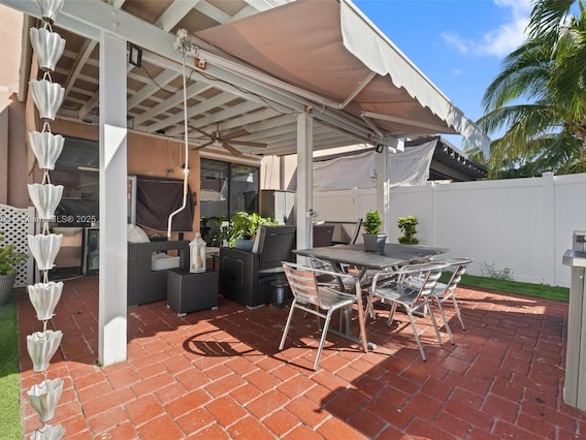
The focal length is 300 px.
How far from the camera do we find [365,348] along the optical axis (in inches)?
117

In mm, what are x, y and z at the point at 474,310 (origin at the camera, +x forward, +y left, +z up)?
(4275, -2588, -1287)

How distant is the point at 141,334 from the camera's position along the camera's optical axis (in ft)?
11.0

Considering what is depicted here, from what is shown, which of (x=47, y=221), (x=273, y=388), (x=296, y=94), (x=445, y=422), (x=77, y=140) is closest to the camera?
(x=47, y=221)

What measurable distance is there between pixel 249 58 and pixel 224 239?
349 cm

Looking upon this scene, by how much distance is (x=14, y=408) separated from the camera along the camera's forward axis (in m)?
2.06

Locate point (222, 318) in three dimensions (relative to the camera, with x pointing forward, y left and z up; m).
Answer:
(3.84, 0.90, -1.26)

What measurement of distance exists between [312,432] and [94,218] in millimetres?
6032

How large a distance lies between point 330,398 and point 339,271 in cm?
204

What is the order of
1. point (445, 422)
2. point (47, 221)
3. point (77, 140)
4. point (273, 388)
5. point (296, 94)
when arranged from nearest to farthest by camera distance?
1. point (47, 221)
2. point (445, 422)
3. point (273, 388)
4. point (296, 94)
5. point (77, 140)

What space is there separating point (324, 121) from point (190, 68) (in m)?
2.30

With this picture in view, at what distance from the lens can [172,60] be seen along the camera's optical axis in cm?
323

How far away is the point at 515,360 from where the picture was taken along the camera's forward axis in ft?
9.36

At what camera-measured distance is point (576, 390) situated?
7.16ft

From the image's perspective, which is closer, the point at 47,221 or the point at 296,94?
the point at 47,221

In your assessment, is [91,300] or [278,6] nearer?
[278,6]

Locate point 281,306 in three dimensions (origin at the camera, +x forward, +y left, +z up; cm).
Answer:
(430, 17, -123)

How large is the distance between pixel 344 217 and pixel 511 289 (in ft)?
14.9

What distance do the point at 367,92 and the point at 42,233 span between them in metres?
3.90

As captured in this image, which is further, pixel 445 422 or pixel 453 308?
pixel 453 308

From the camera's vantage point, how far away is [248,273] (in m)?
4.28

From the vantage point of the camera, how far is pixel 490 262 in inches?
247

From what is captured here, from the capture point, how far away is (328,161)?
1073 cm
